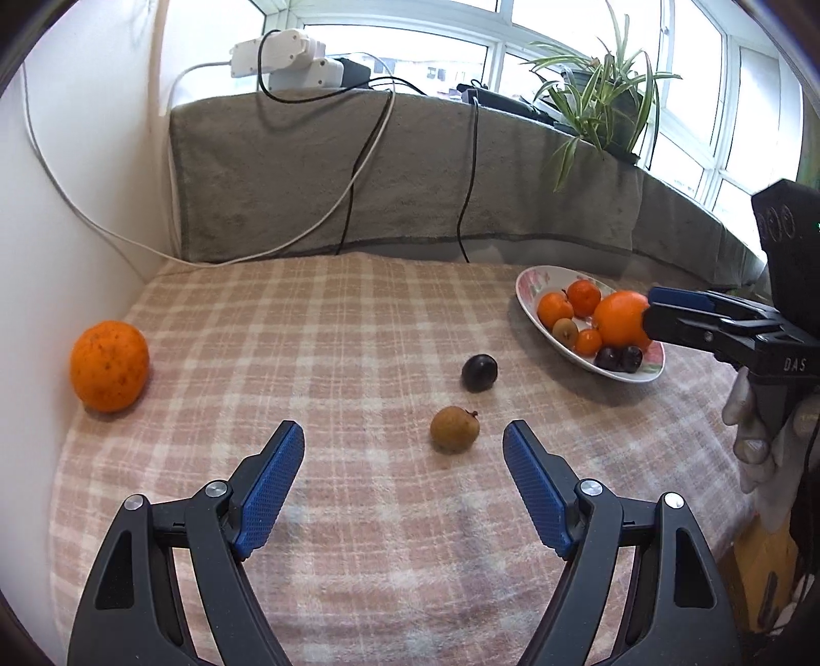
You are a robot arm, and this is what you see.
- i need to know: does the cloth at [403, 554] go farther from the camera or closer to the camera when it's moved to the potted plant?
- Farther.
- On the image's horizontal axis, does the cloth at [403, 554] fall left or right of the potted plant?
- Left.
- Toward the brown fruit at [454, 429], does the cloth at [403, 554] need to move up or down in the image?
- Up.
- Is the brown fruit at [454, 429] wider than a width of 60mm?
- No.
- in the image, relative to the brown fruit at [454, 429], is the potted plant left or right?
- Right.
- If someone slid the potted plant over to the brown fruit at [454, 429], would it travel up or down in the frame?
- Down.
